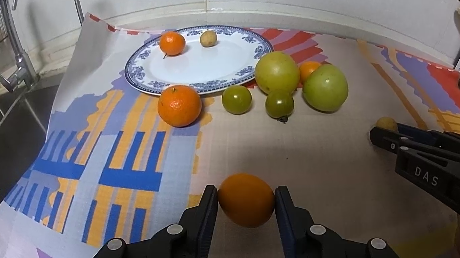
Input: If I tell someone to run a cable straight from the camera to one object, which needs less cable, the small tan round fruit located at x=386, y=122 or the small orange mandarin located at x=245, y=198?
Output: the small orange mandarin
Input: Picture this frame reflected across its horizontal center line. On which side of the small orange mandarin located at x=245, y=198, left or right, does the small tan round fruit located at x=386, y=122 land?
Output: right
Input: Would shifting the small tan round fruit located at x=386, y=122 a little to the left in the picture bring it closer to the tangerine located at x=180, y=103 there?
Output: yes
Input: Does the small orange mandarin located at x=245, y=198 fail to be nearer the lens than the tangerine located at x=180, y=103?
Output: no
